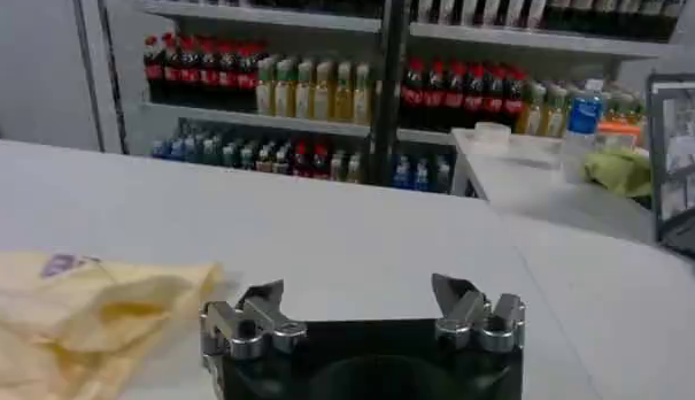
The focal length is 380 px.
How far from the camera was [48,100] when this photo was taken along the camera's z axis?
2136 mm

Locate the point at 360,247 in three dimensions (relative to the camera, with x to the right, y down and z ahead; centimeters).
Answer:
(1.6, 6.2, 49.9)

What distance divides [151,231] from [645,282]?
638 mm

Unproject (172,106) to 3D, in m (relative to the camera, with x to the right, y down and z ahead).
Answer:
(-0.650, -0.347, 1.419)

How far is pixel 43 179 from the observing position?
60.6cm

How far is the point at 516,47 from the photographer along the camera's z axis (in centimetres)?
149.7

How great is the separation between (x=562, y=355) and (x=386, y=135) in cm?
102.7

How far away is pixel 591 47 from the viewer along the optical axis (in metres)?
1.256

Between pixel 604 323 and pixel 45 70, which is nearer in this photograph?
pixel 604 323

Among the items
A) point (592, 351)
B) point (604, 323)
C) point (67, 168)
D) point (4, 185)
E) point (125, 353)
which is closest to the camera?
point (125, 353)

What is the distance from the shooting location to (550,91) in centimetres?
130.9

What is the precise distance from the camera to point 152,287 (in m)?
0.352

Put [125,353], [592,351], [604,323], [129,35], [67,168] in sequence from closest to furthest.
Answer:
[125,353] < [592,351] < [604,323] < [67,168] < [129,35]

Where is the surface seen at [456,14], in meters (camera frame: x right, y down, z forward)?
(0.371, -0.630, 1.296)

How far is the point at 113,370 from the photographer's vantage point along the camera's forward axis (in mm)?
292

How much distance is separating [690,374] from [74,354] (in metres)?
0.541

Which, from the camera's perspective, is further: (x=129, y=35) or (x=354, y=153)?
(x=129, y=35)

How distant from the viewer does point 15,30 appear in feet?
6.607

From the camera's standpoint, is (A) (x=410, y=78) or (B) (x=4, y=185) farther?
(A) (x=410, y=78)

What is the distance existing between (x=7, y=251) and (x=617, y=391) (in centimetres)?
63.1

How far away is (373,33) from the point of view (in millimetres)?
1597

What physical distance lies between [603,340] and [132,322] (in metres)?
0.448

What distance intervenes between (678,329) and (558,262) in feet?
0.454
